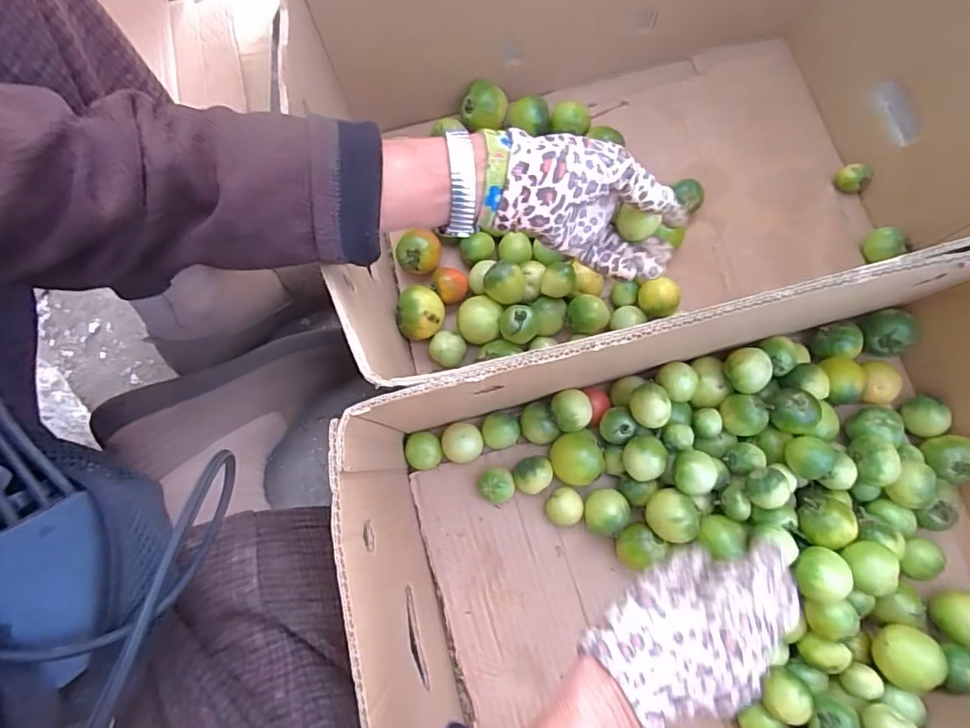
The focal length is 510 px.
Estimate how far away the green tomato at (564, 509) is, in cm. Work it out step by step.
Edges: (564, 486), (564, 527)
Real size: about 3.8 cm
Apparent size = 527 - 486 = 41 px
Distance from the camera = focal length * real size / apparent size = 510 * 3.8 / 41 = 47.3 cm
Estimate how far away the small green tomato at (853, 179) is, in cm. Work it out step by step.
Edges: (833, 179), (871, 179)
Real size: about 4.1 cm
Apparent size = 871 - 833 = 38 px
Distance from the camera = focal length * real size / apparent size = 510 * 4.1 / 38 = 55.0 cm
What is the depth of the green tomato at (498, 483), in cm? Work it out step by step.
Edges: (477, 485), (515, 485)
Real size: about 3.5 cm
Apparent size = 515 - 477 = 38 px
Distance from the camera = focal length * real size / apparent size = 510 * 3.5 / 38 = 47.0 cm
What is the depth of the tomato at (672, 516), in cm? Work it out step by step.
Edges: (672, 488), (672, 544)
Real size: about 4.9 cm
Apparent size = 544 - 488 = 56 px
Distance from the camera = focal length * real size / apparent size = 510 * 4.9 / 56 = 44.6 cm
